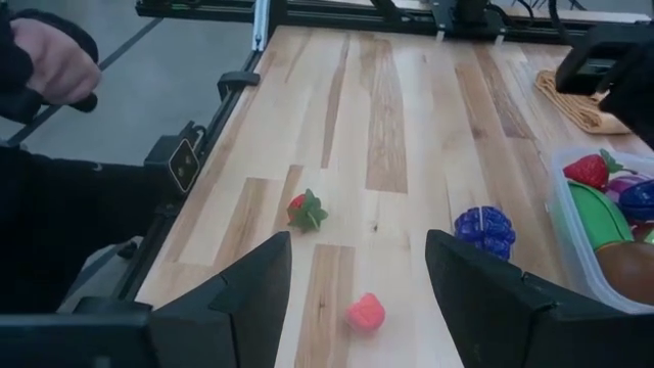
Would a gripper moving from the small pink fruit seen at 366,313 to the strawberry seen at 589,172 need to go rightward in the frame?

Yes

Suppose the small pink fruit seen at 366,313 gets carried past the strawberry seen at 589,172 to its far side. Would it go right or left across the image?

Right

